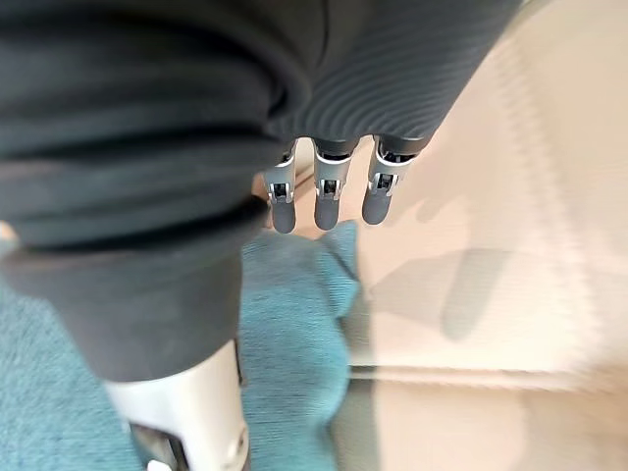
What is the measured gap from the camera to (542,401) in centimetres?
14.2

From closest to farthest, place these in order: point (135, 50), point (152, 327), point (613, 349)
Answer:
point (135, 50) → point (152, 327) → point (613, 349)

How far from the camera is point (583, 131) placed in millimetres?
149

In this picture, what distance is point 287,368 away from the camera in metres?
0.177

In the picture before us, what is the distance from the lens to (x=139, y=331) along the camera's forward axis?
0.198 ft

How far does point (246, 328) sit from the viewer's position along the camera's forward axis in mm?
186

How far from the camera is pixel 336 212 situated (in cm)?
18.9

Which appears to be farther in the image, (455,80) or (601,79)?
(601,79)

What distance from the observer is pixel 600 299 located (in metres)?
0.134

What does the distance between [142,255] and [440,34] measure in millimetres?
68

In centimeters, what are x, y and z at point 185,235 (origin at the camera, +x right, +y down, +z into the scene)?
(-2.2, -0.3, 5.4)

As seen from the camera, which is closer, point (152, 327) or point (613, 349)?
point (152, 327)

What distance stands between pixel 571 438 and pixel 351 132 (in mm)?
163

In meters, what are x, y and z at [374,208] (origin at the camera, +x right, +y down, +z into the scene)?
(0.039, -0.023, 0.169)

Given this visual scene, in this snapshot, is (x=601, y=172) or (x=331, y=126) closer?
(x=331, y=126)

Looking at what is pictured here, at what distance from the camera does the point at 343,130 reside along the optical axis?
0.273ft

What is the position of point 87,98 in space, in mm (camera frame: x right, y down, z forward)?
(-28, -19, 37)

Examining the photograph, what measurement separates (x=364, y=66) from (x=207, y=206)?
0.043m

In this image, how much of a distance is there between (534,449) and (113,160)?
0.195 meters

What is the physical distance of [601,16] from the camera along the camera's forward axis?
0.150 meters

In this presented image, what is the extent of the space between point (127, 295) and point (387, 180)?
0.124 metres

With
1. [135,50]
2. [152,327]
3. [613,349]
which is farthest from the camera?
[613,349]

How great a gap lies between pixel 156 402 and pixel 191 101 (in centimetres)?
6.4
